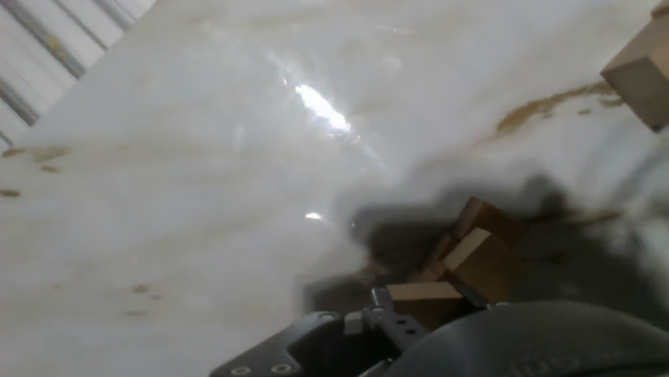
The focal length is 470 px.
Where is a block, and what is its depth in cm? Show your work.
Location: (482, 262)
Edge pixels: (460, 242), (510, 289)
Apparent size = √((510 − 460)² + (289 − 242)²) = 69 px
Real size ≈ 3.7 cm
Distance = focal length × real size / apparent size = 470 × 3.7 / 69 = 25.2 cm
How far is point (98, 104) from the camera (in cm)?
31.1
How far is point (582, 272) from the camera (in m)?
0.32
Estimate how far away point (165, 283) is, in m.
0.32
